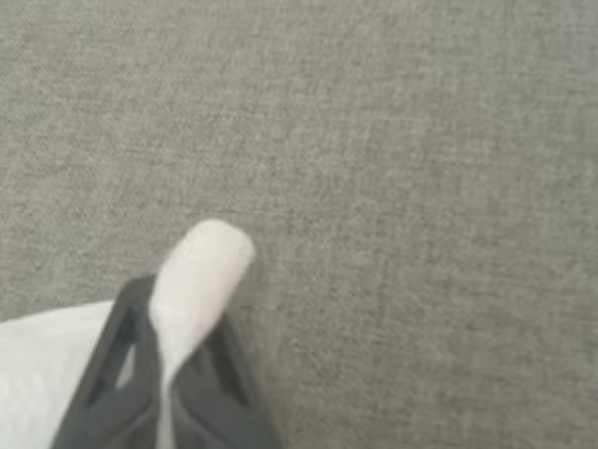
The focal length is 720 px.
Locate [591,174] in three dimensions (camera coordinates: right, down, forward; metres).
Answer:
(0.041, -0.007, 0.108)

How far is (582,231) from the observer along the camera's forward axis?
0.103 meters

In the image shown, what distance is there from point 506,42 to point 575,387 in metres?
0.057

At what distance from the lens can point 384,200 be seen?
0.103m

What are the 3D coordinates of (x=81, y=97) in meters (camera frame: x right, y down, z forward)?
(-0.035, -0.020, 0.110)

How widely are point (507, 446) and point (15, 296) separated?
66 millimetres

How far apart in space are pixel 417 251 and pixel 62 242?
49mm

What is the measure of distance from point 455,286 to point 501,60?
0.042 meters

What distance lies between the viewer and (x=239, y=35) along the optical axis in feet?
0.389

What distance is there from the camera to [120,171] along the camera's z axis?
103 mm

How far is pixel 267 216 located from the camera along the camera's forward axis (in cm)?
10.1

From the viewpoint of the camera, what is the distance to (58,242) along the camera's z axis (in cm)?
9.6

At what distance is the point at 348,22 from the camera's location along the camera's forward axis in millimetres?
121

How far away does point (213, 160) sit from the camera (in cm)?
10.5

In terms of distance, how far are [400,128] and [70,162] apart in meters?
0.050

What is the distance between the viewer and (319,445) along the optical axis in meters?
0.086

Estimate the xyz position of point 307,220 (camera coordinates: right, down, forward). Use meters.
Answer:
(0.001, -0.001, 0.101)
